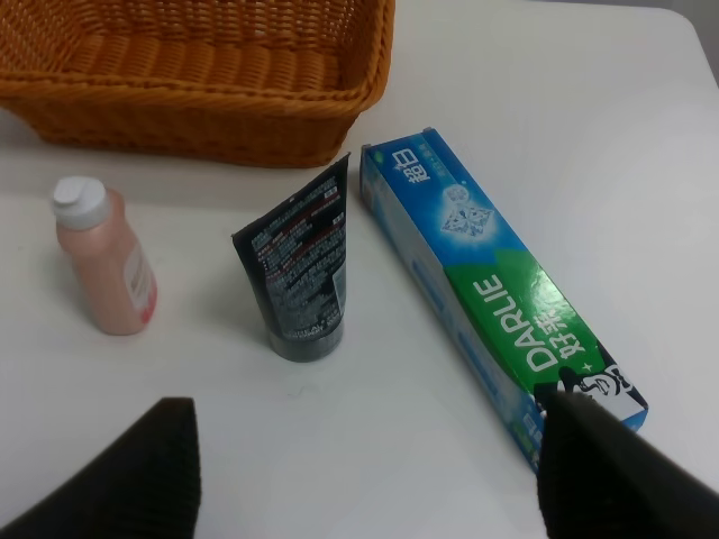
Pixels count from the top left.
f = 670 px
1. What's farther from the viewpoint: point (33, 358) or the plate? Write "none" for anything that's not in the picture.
none
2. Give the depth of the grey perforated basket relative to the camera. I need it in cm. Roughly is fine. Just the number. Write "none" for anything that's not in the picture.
none
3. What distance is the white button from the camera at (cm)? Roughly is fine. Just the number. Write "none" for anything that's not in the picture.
none
4. Tell me the distance between the camera and point (393, 241). I need it in cm. Roughly is fine. Just the number.
46
5. Which one is farther, camera-wise: point (661, 79) or the tube? Write "none" for anything that's not in the picture.
point (661, 79)
6. Depth reading at point (604, 191) (cm)? Roughly is fine. Just the number.
51
